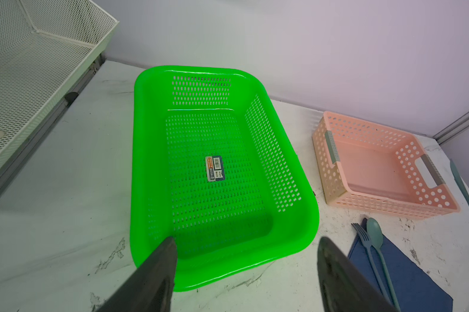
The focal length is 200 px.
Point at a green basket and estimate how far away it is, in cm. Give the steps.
Pixel: (241, 221)
Opposite edges: (222, 277), (229, 69)
Size in pixels = sqrt((229 - 222)**2 + (277 - 69)**2) = 208 px
Real size ~ 37.5 cm
Distance from the camera = focal length * real size / size in pixels = 200 * 37.5 / 208 = 36.1 cm
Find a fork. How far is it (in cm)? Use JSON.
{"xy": [364, 237], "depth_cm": 40.6}
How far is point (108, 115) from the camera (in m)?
0.42
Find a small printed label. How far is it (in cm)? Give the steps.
Pixel: (213, 161)
Opposite edges: (213, 156), (216, 181)
Size in pixels = sqrt((216 - 213)**2 + (181 - 156)**2) = 25 px
Real size ~ 5.0 cm
Distance from the camera = focal length * real size / size in pixels = 200 * 5.0 / 25 = 40.0 cm
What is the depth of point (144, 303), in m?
0.07
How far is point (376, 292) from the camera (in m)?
0.06
